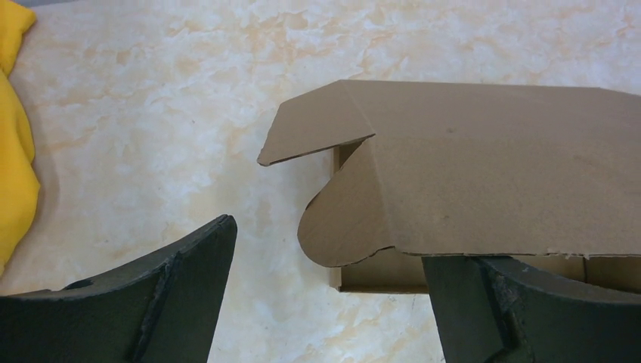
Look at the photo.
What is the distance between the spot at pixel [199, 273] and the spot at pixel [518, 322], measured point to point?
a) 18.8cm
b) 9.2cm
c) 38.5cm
b)
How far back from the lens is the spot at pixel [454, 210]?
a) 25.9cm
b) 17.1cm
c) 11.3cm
c)
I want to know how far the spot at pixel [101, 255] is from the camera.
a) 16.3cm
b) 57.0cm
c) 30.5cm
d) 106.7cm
c)
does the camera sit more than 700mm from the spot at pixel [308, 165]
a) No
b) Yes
a)
